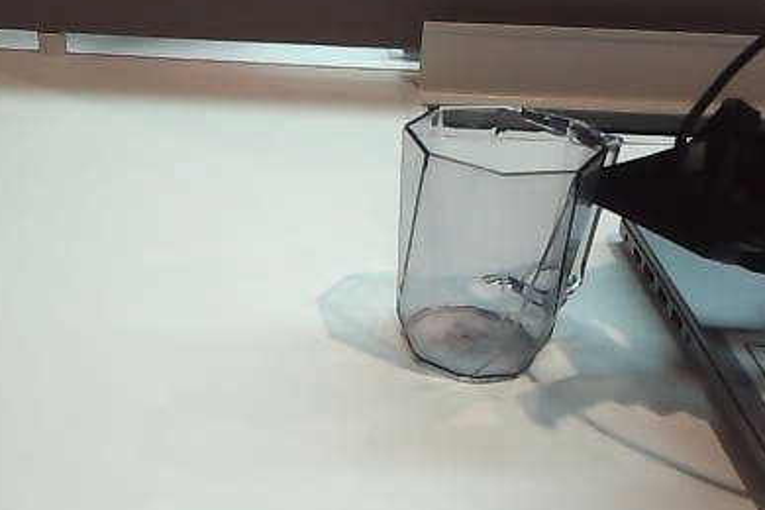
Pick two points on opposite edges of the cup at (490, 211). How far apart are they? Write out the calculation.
Physical span ≈ 12.1 cm
Endpoints: (447, 370), (519, 108)
Apparent span = √((519 - 447)² + (370 - 108)²) = 272 px
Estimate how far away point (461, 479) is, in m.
0.337
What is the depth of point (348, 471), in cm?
33.9
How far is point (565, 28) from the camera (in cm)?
71.4
